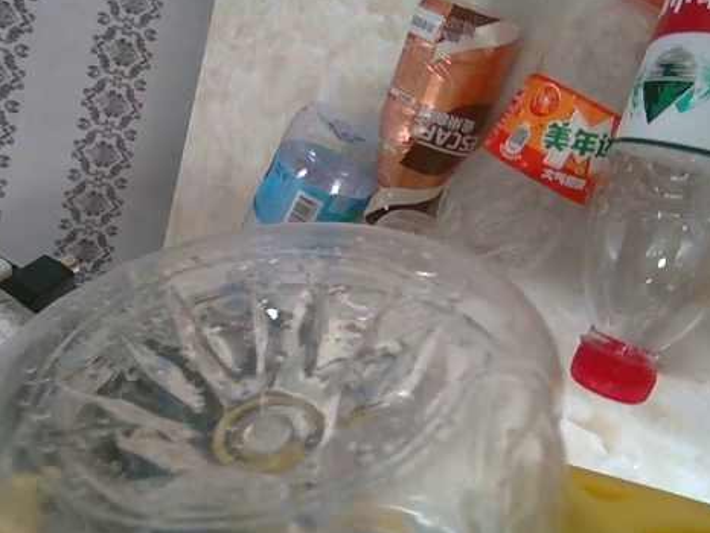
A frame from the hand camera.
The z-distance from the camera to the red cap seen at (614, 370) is 0.252 m.
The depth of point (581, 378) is 0.262 m.
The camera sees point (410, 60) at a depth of 0.330 m.
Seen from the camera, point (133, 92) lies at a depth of 0.688 m.
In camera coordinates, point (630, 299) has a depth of 0.251 m.
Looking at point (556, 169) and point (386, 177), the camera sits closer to point (556, 169).
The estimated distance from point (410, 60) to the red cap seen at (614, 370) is 0.189 m.
